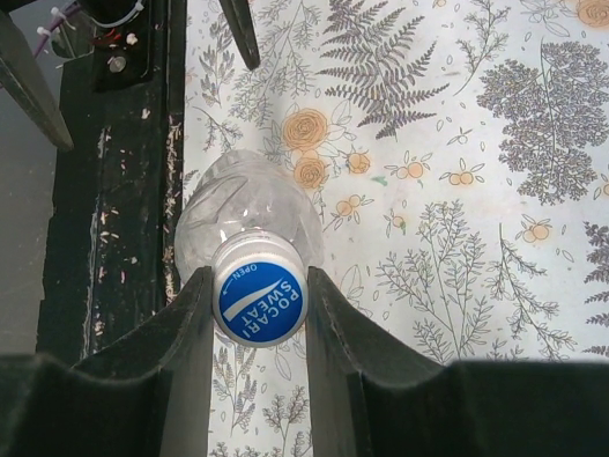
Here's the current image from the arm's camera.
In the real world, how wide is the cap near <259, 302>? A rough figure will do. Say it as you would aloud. twenty-six millimetres
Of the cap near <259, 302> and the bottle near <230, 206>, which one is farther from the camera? the bottle
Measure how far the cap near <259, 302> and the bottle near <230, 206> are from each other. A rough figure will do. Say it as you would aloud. sixty millimetres
